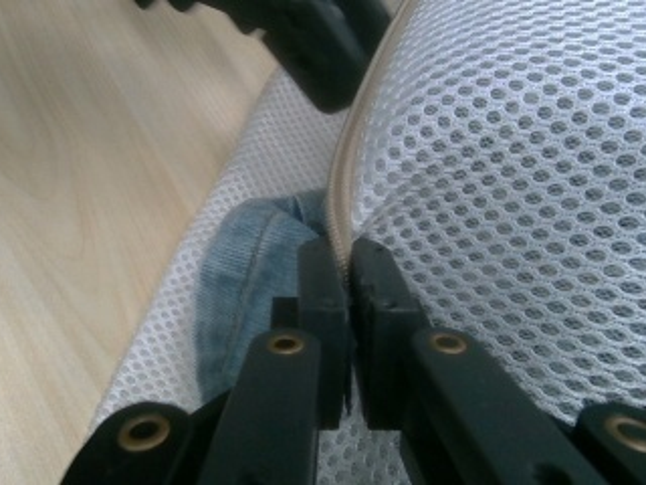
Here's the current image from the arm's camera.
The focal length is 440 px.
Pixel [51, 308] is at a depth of 16.0 cm.
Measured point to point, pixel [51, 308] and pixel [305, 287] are 12.6 cm apart.
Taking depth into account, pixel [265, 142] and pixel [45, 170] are 9.3 cm apart.
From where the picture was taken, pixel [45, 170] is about 17.7 cm away.
